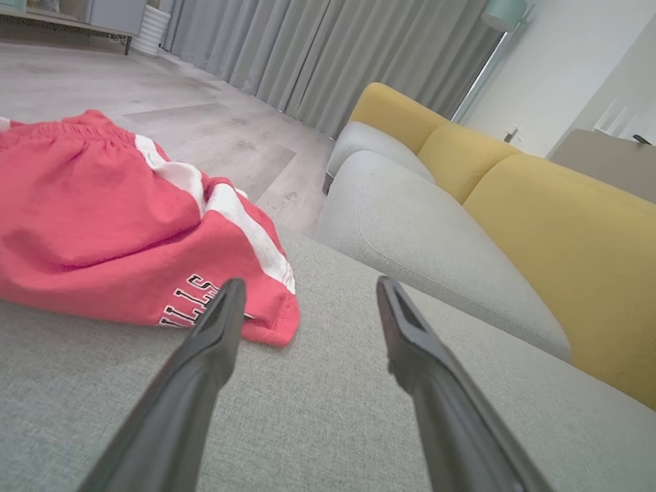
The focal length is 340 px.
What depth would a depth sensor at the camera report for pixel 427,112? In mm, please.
About 2708 millimetres from the camera.
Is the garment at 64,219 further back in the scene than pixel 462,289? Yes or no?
no
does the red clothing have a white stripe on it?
yes, down the side
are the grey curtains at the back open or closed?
closed
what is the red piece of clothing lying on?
a grey fabric sofa seat
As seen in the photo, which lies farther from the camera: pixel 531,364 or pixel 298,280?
Farther: pixel 531,364
